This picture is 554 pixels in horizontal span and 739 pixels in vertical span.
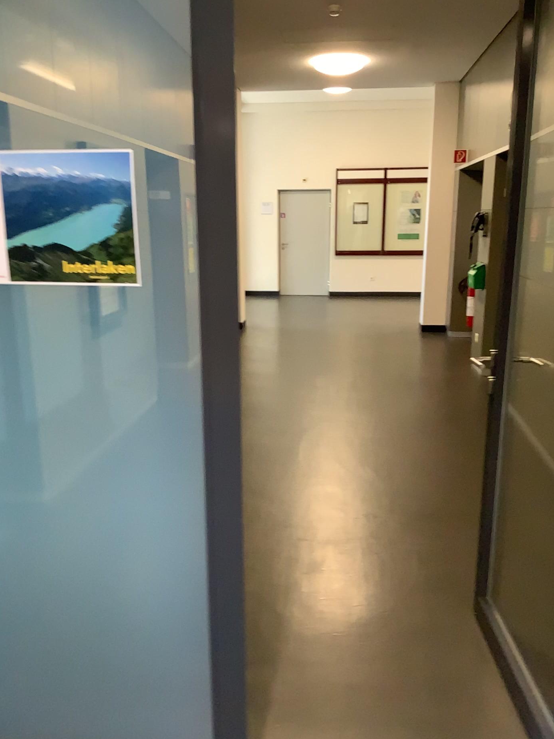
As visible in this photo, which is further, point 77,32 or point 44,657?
point 44,657

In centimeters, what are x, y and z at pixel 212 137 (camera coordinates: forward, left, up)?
(133, 14, 48)

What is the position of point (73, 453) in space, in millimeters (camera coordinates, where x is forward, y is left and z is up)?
(1592, 502, -208)

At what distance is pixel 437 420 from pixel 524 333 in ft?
8.82

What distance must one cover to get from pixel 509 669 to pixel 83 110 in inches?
85.8

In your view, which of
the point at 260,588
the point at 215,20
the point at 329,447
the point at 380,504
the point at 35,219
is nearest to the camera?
the point at 215,20

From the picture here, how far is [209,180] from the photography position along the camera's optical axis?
52.8 inches

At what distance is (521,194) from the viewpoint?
2.12 meters

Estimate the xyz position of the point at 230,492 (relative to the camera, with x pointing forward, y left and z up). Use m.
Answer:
(1.50, 0.11, -0.29)

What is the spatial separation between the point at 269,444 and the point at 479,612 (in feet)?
6.85

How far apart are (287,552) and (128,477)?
163 cm

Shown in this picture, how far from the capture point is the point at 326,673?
2.24 m

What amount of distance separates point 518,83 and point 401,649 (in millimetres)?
2020

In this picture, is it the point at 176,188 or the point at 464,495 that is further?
the point at 464,495

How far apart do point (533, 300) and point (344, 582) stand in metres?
1.42

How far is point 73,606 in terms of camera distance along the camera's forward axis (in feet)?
5.56

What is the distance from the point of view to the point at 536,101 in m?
2.05

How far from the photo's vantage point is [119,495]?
161 centimetres

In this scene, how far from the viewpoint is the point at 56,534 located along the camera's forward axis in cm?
165

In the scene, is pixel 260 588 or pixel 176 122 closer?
pixel 176 122

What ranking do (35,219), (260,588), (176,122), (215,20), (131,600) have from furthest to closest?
(260,588) → (131,600) → (35,219) → (176,122) → (215,20)

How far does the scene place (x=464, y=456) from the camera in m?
4.23

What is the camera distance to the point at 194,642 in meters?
1.69
